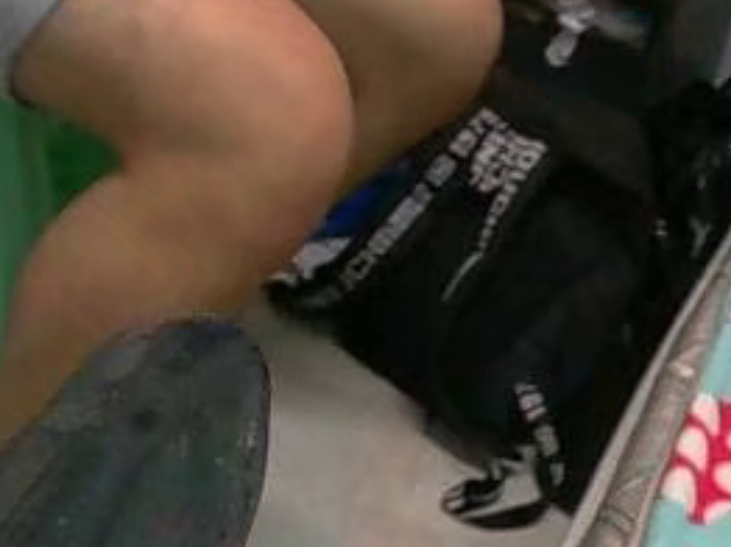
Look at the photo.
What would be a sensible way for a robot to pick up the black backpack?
Grip it by a strap
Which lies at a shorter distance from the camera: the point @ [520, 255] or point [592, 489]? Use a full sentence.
Comparing the point @ [520, 255] and point [592, 489], the smaller distance from the camera belongs to point [592, 489].
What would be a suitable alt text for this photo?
A person's bare bent legs beside a black backpack with white lettering on a pale floor.
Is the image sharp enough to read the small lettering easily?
No, the image is blurry and low in detail, so the lettering is hard to read.
